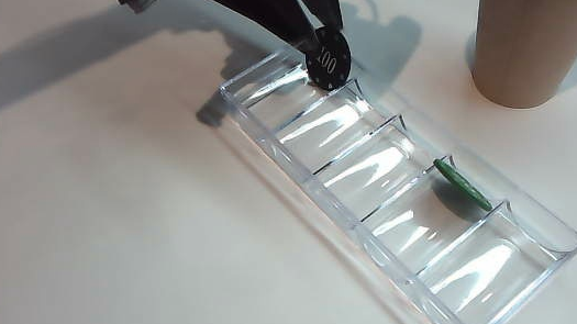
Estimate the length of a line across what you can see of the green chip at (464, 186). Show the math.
Real span ≈ 3.9 cm
Edge pixels: (435, 160), (490, 210)
Span in pixels = √((490 - 435)² + (210 - 160)²) = 74 px
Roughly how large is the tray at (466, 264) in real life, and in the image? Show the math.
Real span ≈ 22.8 cm
Edge pixels: (232, 78), (523, 302)
Span in pixels = √((523 - 232)² + (302 - 78)²) = 367 px
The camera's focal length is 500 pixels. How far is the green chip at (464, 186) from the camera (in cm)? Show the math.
Distance = focal length · real span / span in pixels = 500 · 3.9 / 74 = 26.4 cm
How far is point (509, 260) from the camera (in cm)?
26.0
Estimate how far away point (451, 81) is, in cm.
32.6
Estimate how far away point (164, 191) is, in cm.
29.8
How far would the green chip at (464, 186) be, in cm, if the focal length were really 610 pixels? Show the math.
Distance = focal length · real span / span in pixels = 610 · 3.9 / 74 = 32.1 cm
